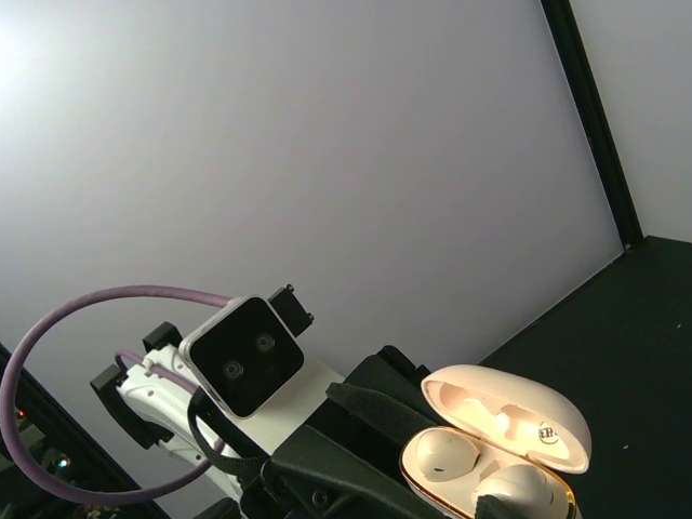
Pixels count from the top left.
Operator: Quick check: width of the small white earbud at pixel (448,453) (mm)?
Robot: 18 mm
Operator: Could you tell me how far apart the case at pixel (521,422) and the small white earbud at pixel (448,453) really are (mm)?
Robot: 24 mm
